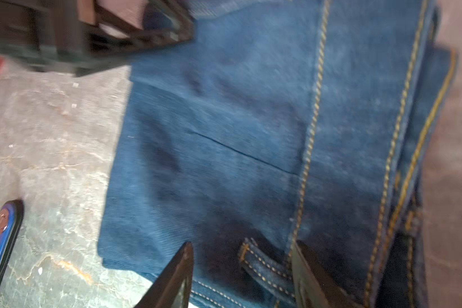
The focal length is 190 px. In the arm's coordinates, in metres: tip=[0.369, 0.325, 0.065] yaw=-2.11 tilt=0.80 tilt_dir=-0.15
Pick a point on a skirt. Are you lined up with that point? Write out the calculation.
Skirt: at (236, 127)
Going straight down, the gripper lands at: (254, 240)
Offset right in the image ≈ -0.005 m
Offset up in the image ≈ 0.066 m
Image right, in the arm's axes = (cos(yaw), sin(yaw)) = (cos(-2.11), sin(-2.11)) = (-0.513, -0.858)
Image up, in the arm's axes = (-sin(yaw), cos(yaw)) = (0.858, -0.513)
Move = offset right * image right + offset up * image up = -0.005 * (-0.513, -0.858) + 0.066 * (0.858, -0.513) = (0.059, -0.030) m
Target = tip + move = (0.369, 0.325) + (0.059, -0.030) = (0.428, 0.295) m
Length of the move = sqrt(0.059^2 + (-0.030)^2) = 0.066 m
Lined up (within 0.02 m)? 0.066 >= 0.02, so no
